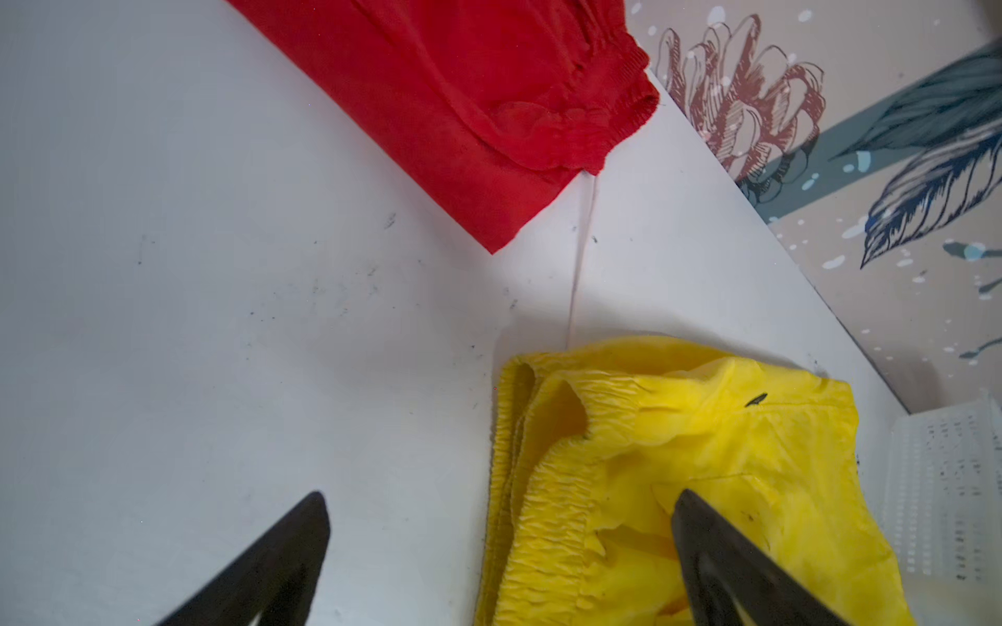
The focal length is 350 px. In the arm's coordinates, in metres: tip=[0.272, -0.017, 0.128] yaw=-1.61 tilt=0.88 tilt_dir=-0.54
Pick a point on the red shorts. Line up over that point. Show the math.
Red shorts: at (496, 94)
Where the gripper would land: (385, 460)
Error right in the image ~ 0.053 m
Error up in the image ~ 0.230 m
Image right, in the arm's axes = (cos(yaw), sin(yaw)) = (cos(-1.61), sin(-1.61)) = (-0.039, -0.999)
Image up, in the arm's axes = (-sin(yaw), cos(yaw)) = (0.999, -0.039)
Move = error right * image right + error up * image up = 0.053 * (-0.039, -0.999) + 0.230 * (0.999, -0.039) = (0.228, -0.062) m
Goal = tip + move = (0.272, -0.017) + (0.228, -0.062) = (0.500, -0.079) m
Length of the move = sqrt(0.228**2 + (-0.062)**2) = 0.236 m
Lined up to begin with (within 0.02 m)? 0.236 >= 0.02, so no
